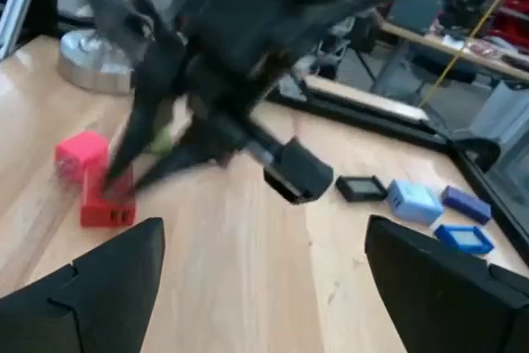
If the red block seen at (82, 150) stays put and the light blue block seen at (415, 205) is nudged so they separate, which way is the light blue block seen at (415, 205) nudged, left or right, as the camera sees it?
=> Right
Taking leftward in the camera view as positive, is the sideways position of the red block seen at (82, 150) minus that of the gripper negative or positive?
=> Positive
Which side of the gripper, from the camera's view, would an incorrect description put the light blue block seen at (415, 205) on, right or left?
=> Left
